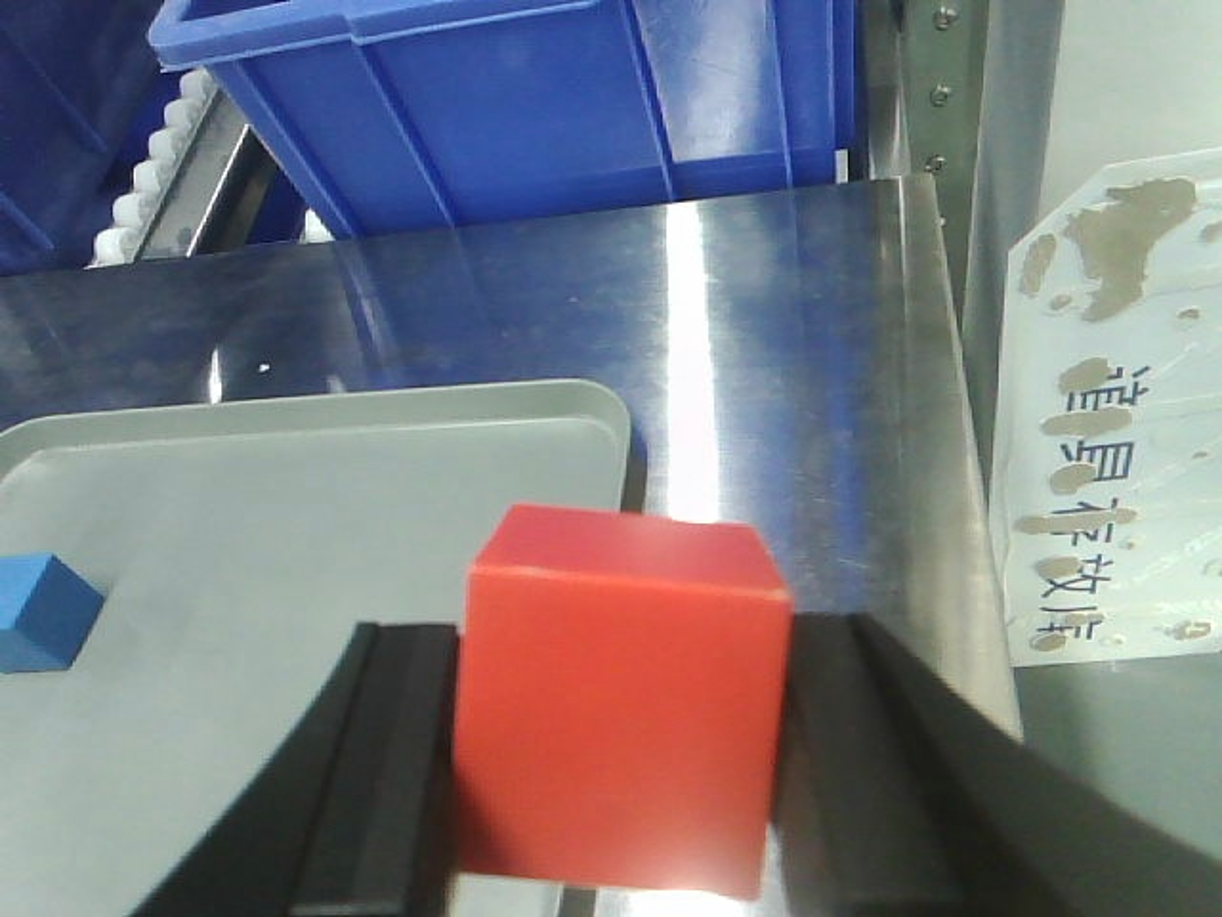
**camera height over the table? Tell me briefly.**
The camera is at 29.8 cm.

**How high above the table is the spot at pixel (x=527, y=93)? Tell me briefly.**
It's 7.0 cm up.

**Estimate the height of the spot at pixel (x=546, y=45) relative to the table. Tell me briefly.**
Its height is 9.5 cm.

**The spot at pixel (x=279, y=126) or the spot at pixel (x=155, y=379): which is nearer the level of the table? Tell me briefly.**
It's the spot at pixel (x=155, y=379).

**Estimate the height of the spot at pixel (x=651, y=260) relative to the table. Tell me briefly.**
It's 0.0 cm up.

